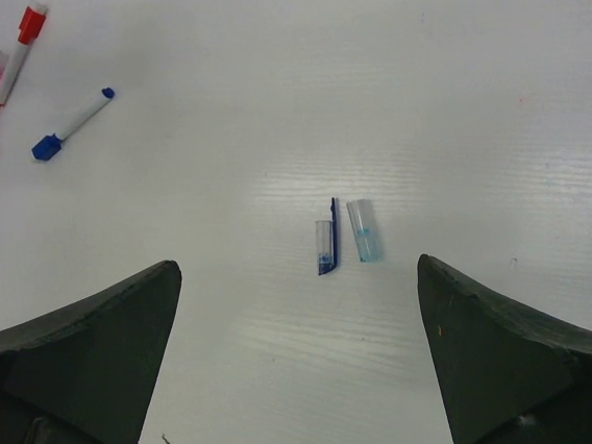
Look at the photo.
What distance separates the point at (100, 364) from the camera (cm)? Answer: 9.6 centimetres
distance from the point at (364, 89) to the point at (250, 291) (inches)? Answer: 6.2 inches
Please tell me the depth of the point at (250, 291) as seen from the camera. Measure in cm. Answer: 29.4 centimetres
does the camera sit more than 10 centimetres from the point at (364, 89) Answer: Yes
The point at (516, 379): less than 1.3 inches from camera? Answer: No
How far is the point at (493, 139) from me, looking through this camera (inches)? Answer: 8.9 inches
